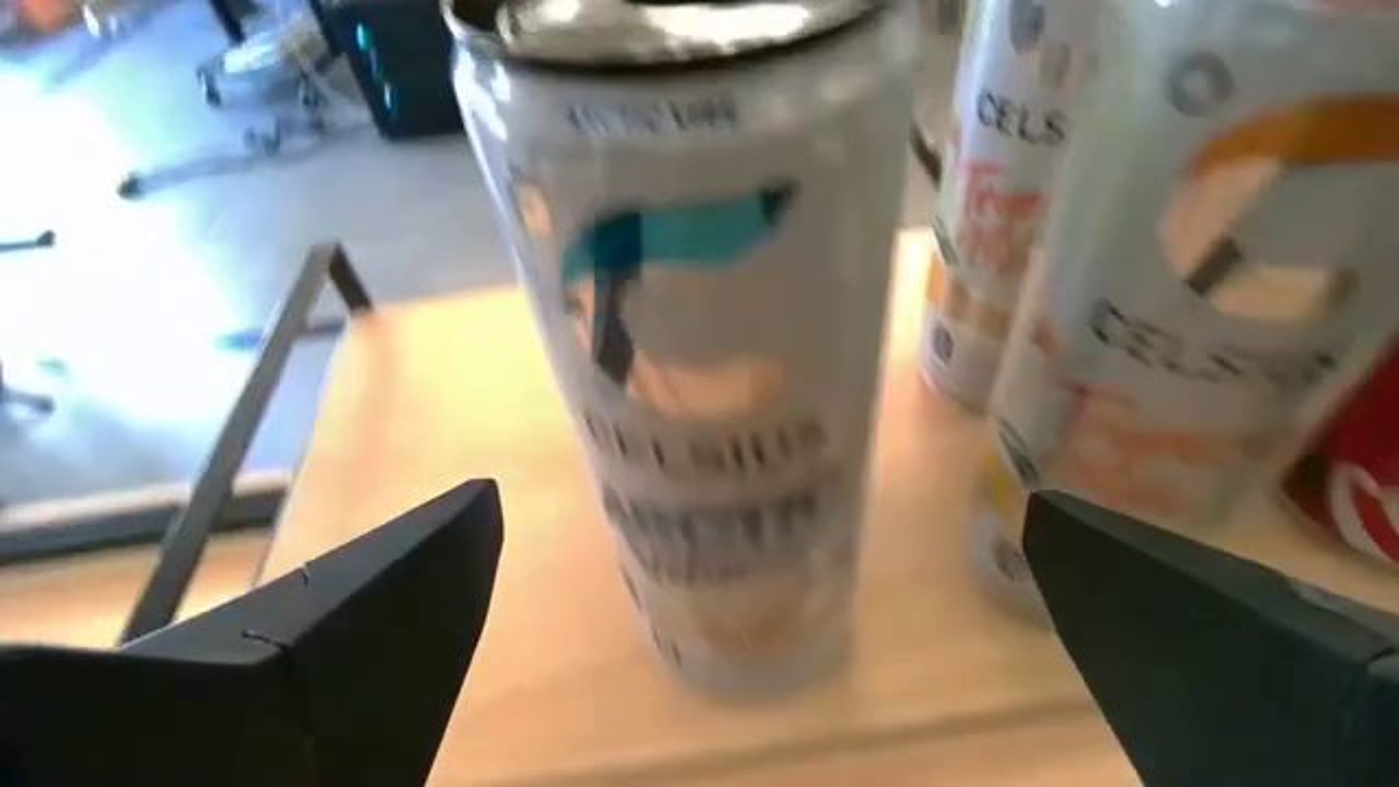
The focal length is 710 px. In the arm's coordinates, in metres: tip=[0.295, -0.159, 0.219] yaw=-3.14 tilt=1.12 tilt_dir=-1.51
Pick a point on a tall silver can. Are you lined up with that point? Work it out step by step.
Tall silver can: pixel (687, 127)
Spot straight below the gripper: (800, 716)
Offset right in the picture ≈ -0.006 m
Offset up in the picture ≈ 0.010 m
Picture right, in the arm's axes = (cos(yaw), sin(yaw)) = (cos(-3.14), sin(-3.14)) = (-1.000, -0.002)
Picture up, in the arm's axes = (-sin(yaw), cos(yaw)) = (0.002, -1.000)
Move = offset right × picture right + offset up × picture up = -0.006 × (-1.000, -0.002) + 0.010 × (0.002, -1.000) = (0.006, -0.010) m
New position = tip + move = (0.295, -0.159) + (0.006, -0.010) = (0.301, -0.169) m
Distance to move = √(0.006² + (-0.010)²) = 0.012 m
Lined up (within 0.02 m)? 0.012 < 0.02, so yes
